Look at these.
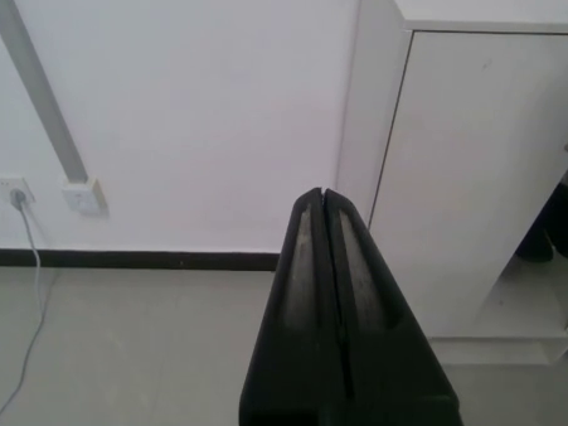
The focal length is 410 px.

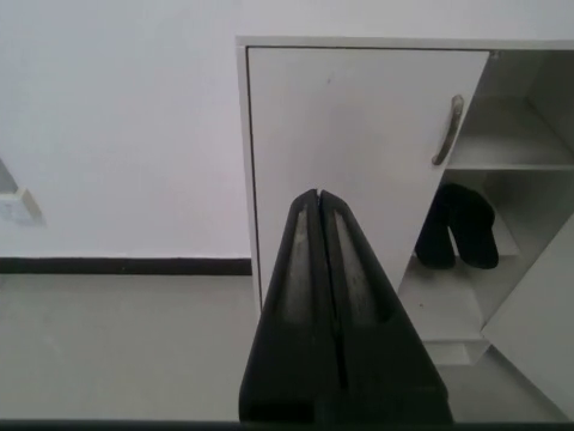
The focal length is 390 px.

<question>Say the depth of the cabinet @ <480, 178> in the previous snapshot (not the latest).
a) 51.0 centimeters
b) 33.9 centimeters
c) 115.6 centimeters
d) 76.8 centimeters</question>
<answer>a) 51.0 centimeters</answer>
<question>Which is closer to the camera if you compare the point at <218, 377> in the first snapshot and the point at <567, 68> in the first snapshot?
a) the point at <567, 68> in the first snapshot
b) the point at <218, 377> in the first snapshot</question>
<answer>a) the point at <567, 68> in the first snapshot</answer>
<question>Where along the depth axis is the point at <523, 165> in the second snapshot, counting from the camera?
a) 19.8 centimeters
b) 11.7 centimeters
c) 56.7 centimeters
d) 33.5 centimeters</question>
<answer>c) 56.7 centimeters</answer>
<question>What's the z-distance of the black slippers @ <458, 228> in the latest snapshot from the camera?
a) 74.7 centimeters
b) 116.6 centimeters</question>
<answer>a) 74.7 centimeters</answer>
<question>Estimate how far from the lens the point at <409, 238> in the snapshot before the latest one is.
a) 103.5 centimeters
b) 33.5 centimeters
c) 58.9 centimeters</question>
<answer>c) 58.9 centimeters</answer>
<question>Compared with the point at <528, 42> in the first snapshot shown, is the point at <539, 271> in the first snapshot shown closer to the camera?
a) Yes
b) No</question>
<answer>b) No</answer>
